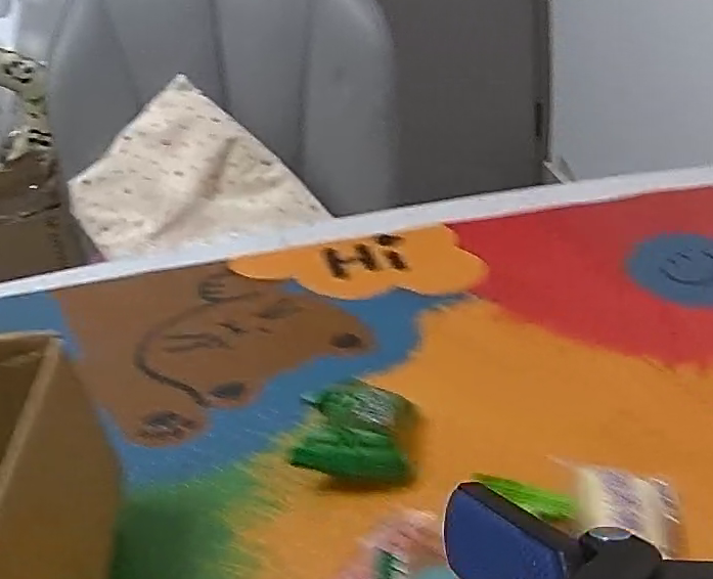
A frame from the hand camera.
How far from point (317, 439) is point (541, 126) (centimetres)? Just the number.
190.4
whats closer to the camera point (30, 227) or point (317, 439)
point (317, 439)
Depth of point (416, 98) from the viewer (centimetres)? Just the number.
197.3
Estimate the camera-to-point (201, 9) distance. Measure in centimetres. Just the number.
97.3
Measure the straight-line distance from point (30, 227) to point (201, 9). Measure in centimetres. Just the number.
85.5
